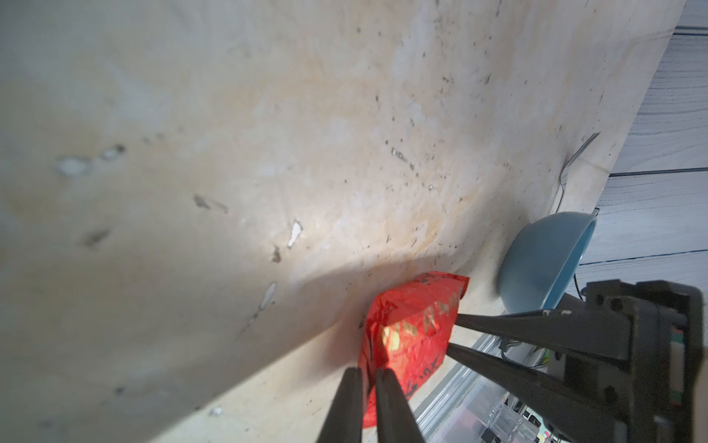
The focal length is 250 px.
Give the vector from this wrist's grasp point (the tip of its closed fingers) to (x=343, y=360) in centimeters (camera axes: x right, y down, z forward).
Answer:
(-1.0, 0.7, 2.6)

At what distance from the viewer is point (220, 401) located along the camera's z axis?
0.084 metres

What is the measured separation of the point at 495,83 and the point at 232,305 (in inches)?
5.62

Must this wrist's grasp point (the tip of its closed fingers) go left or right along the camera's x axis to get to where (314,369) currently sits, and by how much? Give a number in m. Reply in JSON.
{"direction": "left", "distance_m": 0.021}

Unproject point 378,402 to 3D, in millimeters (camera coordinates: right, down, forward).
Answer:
(5, 47, 74)

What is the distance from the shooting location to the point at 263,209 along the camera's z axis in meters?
0.069

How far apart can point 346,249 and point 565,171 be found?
10.73 inches

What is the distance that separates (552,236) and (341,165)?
210 millimetres

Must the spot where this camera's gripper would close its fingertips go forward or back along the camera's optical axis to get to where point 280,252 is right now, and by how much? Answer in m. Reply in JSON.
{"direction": "back", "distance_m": 0.018}

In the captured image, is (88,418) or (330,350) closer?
(88,418)

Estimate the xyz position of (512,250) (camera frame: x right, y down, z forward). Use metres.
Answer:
(0.138, 0.014, 0.228)

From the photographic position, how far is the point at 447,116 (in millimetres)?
105

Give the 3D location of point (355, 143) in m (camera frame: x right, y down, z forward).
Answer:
(-0.002, -0.028, 0.081)

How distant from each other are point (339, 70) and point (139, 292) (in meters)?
0.072

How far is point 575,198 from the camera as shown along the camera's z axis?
34.3 cm

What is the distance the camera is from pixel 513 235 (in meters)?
0.224

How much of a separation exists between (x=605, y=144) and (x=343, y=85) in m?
0.439

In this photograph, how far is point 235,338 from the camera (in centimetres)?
7.8

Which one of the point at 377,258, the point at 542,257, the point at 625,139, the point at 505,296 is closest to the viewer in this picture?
the point at 377,258

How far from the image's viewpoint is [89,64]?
41mm

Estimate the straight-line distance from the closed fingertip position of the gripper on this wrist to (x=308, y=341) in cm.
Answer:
2.5

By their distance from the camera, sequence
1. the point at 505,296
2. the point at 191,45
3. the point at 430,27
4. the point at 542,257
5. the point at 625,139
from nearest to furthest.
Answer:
the point at 191,45
the point at 430,27
the point at 542,257
the point at 505,296
the point at 625,139

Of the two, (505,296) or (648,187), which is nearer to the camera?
(505,296)

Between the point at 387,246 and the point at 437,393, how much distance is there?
20.9cm

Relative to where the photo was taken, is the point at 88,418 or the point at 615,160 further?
the point at 615,160

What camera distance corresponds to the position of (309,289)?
91mm

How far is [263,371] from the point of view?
0.298 feet
